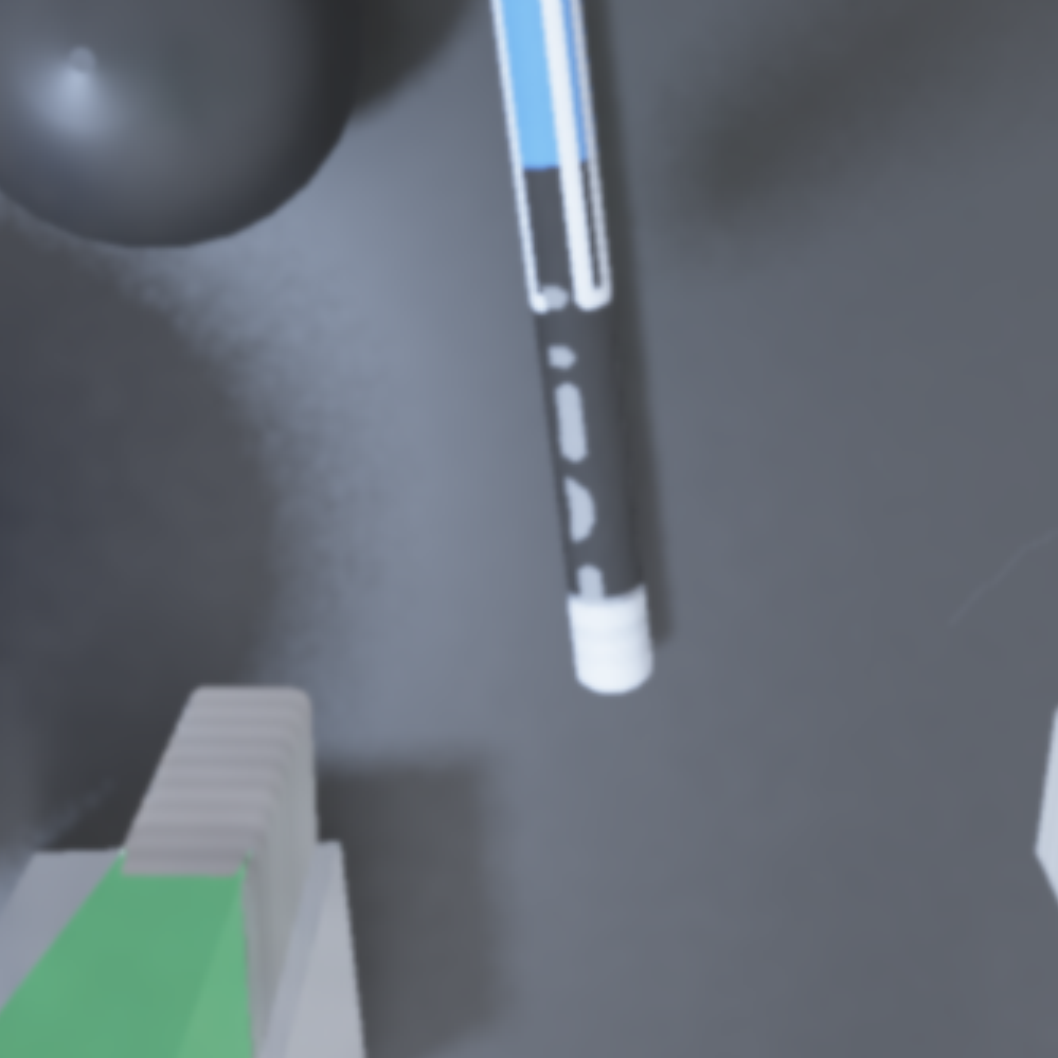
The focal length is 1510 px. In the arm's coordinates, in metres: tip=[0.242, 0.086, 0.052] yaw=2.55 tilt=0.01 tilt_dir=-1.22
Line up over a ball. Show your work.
Ball: pixel (141, 30)
Where the gripper would land: (644, 433)
Gap right in the picture ≈ -0.047 m
Gap up in the picture ≈ 0.053 m
Picture right, in the arm's axes = (cos(yaw), sin(yaw)) = (cos(2.55), sin(2.55)) = (-0.830, 0.558)
Picture up, in the arm's axes = (-sin(yaw), cos(yaw)) = (-0.558, -0.830)
Move = gap right × picture right + gap up × picture up = -0.047 × (-0.830, 0.558) + 0.053 × (-0.558, -0.830) = (0.009, -0.070) m
Goal = tip + move = (0.242, 0.086) + (0.009, -0.070) = (0.251, 0.016) m
Length of the move = √(0.009² + (-0.070)²) = 0.071 m
Lined up before moving (within 0.02 m)? 0.071 ≥ 0.02, so no
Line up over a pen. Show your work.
Pen: pixel (554, 150)
Where the gripper would land: (644, 433)
Gap right in the picture ≈ -0.012 m
Gap up in the picture ≈ 0.037 m
Picture right, in the arm's axes = (cos(yaw), sin(yaw)) = (cos(2.55), sin(2.55)) = (-0.830, 0.558)
Picture up, in the arm's axes = (-sin(yaw), cos(yaw)) = (-0.558, -0.830)
Move = gap right × picture right + gap up × picture up = -0.012 × (-0.830, 0.558) + 0.037 × (-0.558, -0.830) = (-0.011, -0.037) m
Goal = tip + move = (0.242, 0.086) + (-0.011, -0.037) = (0.231, 0.049) m
Length of the move = √((-0.011)² + (-0.037)²) = 0.039 m
Lined up before moving (within 0.02 m)? 0.039 ≥ 0.02, so no
